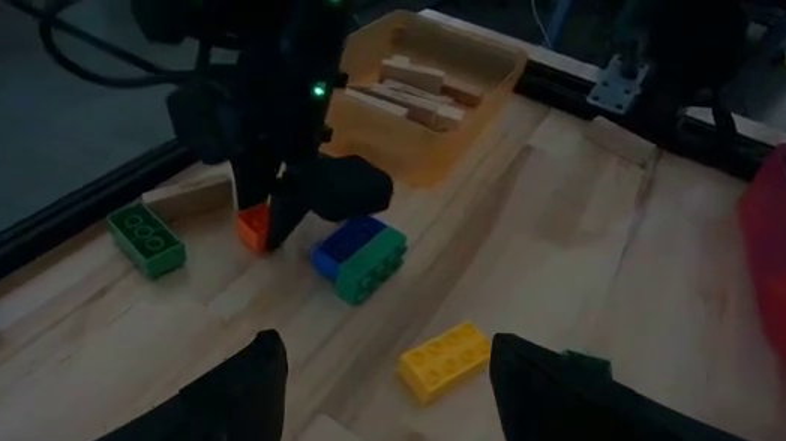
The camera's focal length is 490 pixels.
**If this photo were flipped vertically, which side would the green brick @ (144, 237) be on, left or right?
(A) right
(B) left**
B

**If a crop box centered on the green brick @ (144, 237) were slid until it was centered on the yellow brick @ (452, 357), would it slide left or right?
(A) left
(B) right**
B

